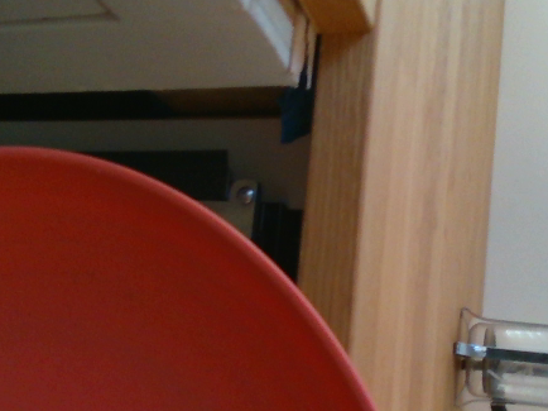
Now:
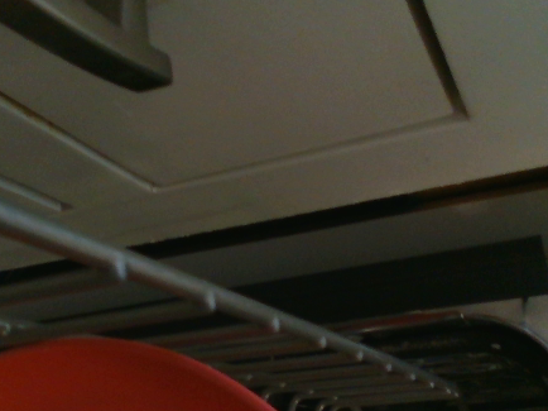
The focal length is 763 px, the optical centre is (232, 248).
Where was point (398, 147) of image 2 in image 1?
[77, 38]
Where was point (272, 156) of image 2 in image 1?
out of view
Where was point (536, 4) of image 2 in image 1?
out of view
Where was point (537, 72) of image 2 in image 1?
out of view
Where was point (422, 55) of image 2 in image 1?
out of view
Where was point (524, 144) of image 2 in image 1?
[187, 59]
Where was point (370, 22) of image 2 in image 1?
out of view
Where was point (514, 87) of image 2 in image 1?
out of view
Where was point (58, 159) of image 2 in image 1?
out of view
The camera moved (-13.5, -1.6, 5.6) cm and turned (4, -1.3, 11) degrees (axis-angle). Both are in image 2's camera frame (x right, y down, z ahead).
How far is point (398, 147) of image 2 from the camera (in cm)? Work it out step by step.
In image 1: (77, 38)
Lens distortion: small
Corrected for the turn = (77, 38) rotated by (-4, 1.3, -11) degrees = (66, 126)
Parallax in x = 66 - 398 = -332 px
Pixels from centre = 66 - 232 = -166 px
Depth = (focal length * move right - pixels from centre * move ahead) / parallax = (763 * (-13.5) - (-166) * 5.6) / (-332) = (-10300.5 - (-929.6)) / (-332) = -9370.9 / (-332) = 28.2 cm
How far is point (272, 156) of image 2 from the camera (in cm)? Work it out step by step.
In image 1: out of view, so can't triangulate
Depth ~ 28.5 cm
